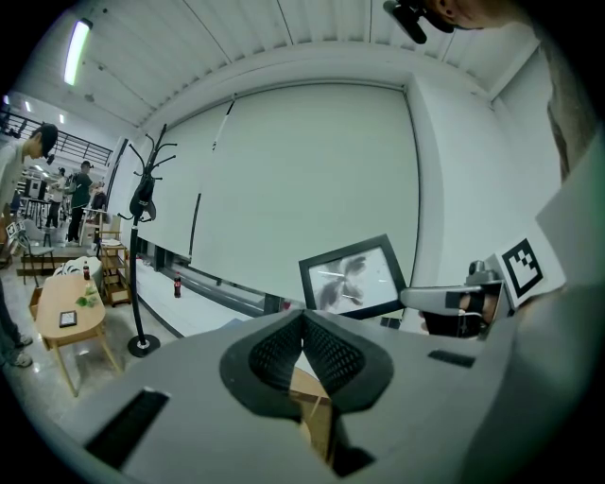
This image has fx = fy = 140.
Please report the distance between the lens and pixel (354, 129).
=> It's 85.4 centimeters away.
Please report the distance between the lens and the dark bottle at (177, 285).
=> It's 100.2 centimeters away.
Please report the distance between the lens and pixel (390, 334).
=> It's 6.3 centimeters away.
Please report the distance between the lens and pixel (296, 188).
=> It's 92.0 centimeters away.
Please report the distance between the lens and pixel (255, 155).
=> It's 100.5 centimeters away.
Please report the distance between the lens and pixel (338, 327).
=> It's 7.6 centimeters away.
